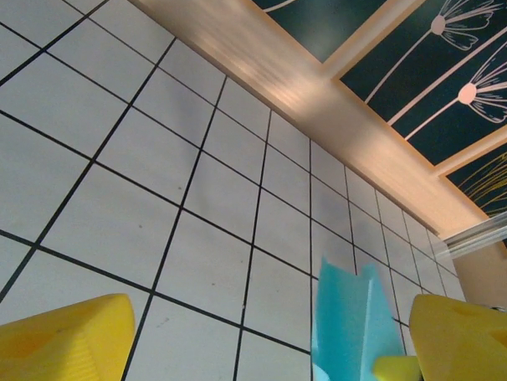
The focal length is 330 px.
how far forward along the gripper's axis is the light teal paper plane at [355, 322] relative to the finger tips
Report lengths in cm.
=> 12.4 cm.
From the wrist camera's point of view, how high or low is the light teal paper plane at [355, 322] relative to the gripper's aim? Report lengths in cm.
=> 14.3 cm down.
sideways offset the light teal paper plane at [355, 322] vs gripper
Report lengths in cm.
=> 7.1 cm right.
